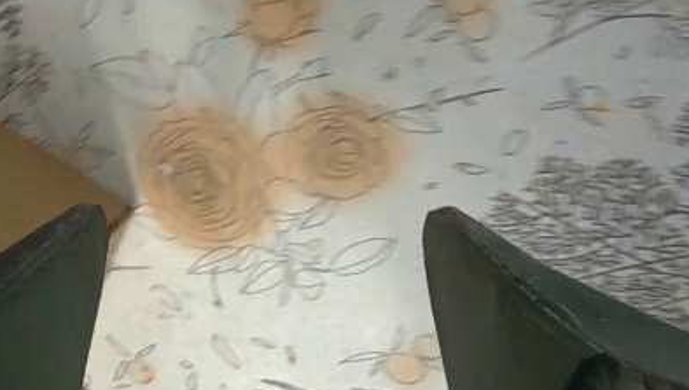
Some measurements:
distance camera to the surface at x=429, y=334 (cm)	21.5
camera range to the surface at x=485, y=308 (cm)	11.4
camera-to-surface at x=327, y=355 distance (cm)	22.7
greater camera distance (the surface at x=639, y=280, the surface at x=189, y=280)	surface at x=189, y=280
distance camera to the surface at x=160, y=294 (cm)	23.4
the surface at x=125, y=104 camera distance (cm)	20.8
